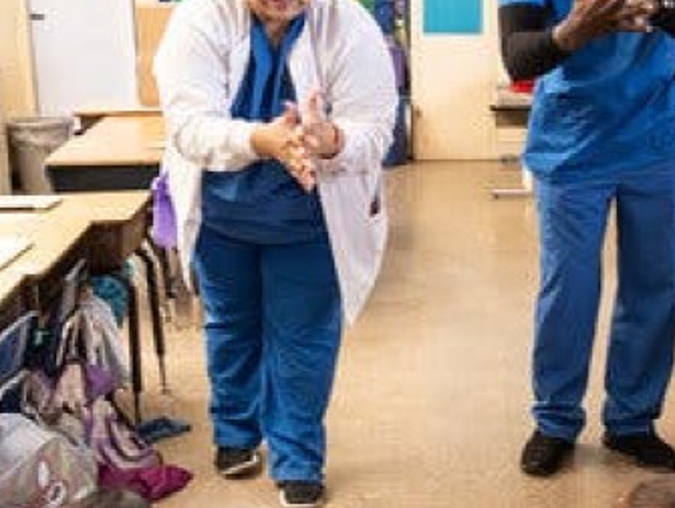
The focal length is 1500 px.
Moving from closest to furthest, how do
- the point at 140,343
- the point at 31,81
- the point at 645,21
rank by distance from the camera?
the point at 645,21, the point at 140,343, the point at 31,81

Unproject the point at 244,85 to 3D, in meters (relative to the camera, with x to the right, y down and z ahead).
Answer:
(-0.21, -0.38, 3.46)

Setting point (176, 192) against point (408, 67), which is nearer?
point (176, 192)

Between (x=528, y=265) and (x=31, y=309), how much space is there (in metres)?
2.86

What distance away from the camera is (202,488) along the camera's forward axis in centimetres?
377

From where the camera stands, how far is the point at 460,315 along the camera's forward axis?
5325 millimetres

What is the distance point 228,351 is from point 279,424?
228 millimetres

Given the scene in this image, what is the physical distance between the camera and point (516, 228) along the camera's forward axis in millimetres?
6774

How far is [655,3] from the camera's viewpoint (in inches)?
128

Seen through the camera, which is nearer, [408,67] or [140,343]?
[140,343]

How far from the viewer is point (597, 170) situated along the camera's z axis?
357cm

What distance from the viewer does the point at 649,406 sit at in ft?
12.3

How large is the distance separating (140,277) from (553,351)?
235 cm

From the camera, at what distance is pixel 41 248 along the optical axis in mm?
3666

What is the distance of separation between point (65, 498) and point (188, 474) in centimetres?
56

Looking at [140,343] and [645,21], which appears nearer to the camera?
[645,21]

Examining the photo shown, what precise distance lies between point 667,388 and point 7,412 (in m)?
1.84

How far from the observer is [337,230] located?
342 cm

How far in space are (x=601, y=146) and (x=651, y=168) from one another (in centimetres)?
14

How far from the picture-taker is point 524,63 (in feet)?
11.2

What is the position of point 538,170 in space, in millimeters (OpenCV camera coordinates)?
(490, -204, 3641)

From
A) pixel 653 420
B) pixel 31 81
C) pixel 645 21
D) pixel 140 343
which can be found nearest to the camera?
pixel 645 21

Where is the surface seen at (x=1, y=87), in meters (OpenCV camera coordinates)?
(-1.72, -0.85, 7.98)
